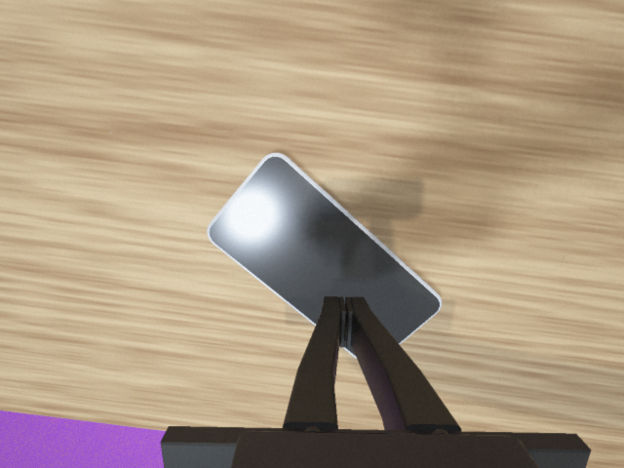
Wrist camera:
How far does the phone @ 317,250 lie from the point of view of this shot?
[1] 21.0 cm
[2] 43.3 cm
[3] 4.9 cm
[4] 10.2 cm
[1] 21.0 cm
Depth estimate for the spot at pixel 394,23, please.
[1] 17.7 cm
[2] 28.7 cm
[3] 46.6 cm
[1] 17.7 cm
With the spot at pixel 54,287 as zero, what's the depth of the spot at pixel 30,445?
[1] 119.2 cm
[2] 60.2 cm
[1] 119.2 cm
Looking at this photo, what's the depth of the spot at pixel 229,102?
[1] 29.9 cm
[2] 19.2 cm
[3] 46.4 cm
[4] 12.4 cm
[2] 19.2 cm
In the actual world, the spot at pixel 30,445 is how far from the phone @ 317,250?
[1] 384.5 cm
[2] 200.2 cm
[2] 200.2 cm
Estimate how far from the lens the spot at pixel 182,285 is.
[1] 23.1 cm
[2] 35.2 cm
[1] 23.1 cm
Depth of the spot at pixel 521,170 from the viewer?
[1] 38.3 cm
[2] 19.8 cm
[2] 19.8 cm
